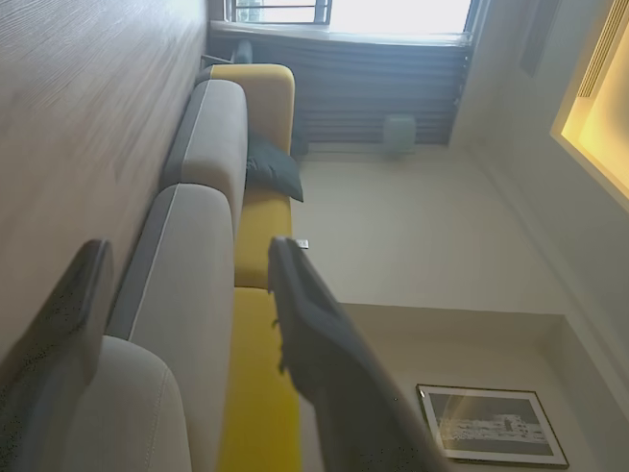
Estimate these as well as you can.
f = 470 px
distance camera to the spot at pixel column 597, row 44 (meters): 3.46
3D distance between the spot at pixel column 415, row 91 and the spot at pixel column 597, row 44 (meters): 1.32
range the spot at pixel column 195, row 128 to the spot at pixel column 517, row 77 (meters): 3.12
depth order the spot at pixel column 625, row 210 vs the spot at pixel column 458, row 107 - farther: spot at pixel column 458, row 107
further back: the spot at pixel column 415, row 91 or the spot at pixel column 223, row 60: spot at pixel column 415, row 91
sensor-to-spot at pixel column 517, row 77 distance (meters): 4.30
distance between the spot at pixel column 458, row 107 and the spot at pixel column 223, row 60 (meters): 2.25
